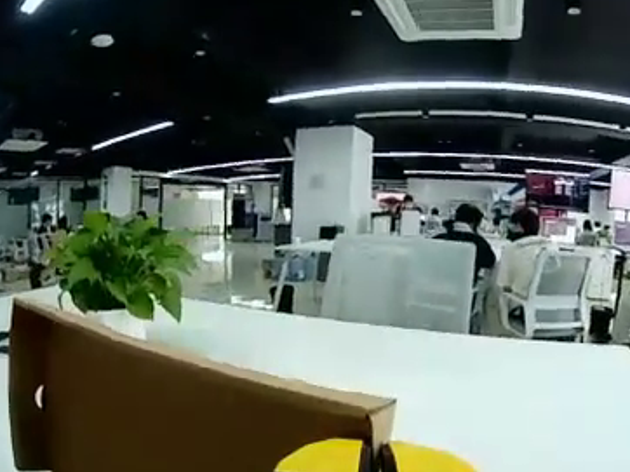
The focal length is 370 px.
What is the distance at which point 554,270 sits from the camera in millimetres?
1945

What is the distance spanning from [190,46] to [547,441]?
3.62 meters

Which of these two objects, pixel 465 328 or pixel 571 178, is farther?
pixel 571 178

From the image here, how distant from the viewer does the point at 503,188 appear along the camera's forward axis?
493.0 cm

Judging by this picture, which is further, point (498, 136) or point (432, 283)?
point (498, 136)

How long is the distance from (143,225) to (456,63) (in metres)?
3.37

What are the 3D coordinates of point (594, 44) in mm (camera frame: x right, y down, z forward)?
(2268, -1741, 2127)

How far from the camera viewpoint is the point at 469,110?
4.45 m

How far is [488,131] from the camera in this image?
4949mm

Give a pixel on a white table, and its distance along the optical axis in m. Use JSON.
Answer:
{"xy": [561, 439], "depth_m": 0.384}

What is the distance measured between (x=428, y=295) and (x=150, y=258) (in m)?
0.74

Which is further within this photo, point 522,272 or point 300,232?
point 300,232

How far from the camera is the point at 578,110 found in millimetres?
3657

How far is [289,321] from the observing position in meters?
1.05

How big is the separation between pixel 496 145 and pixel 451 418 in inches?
216.08

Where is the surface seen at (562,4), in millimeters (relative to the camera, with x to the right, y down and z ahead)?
(1681, -1758, 1797)

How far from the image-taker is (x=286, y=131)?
521.6 cm

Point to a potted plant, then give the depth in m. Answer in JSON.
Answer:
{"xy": [122, 267], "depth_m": 0.653}

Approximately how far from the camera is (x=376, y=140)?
5.47 metres
